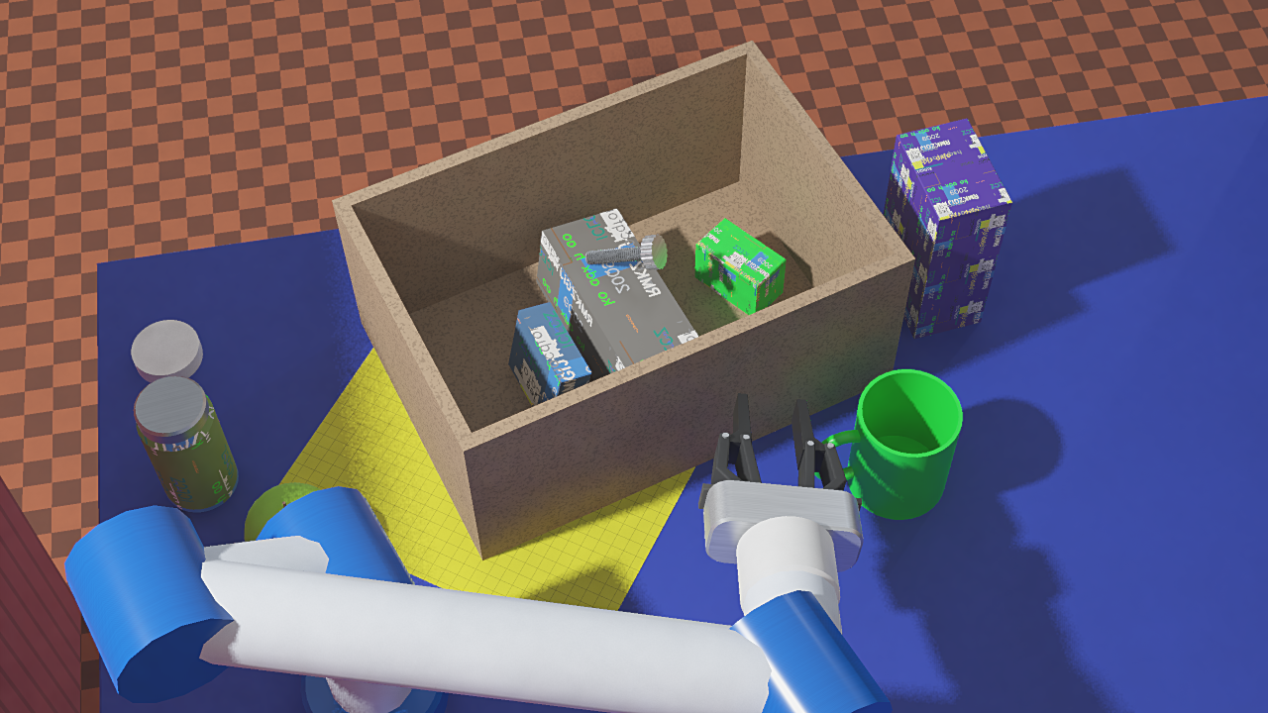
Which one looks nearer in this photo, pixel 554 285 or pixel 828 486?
pixel 828 486

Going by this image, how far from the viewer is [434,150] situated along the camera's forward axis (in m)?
2.504

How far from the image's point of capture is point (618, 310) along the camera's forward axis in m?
1.450

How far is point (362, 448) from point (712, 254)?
33.9 centimetres

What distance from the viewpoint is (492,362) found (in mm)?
1511

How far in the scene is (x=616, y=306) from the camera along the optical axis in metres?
1.452

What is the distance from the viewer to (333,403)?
149.4cm

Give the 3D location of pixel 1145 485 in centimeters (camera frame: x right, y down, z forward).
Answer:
(41.8, 10.6, 144.1)

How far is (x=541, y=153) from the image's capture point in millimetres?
1457

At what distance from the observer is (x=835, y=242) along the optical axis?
1.464 metres

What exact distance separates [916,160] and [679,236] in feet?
0.835

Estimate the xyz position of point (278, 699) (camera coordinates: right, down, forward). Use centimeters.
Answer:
(-27.1, 26.2, 134.5)

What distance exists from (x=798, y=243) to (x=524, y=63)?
1.145 m

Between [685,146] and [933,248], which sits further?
[685,146]

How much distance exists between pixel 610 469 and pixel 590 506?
4.8 cm

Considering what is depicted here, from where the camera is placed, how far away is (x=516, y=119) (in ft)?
8.316

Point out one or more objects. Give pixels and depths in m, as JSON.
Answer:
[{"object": "bolt", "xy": [645, 254], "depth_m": 1.433}, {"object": "box", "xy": [739, 267], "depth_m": 1.503}]

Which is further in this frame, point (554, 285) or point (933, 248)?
point (554, 285)
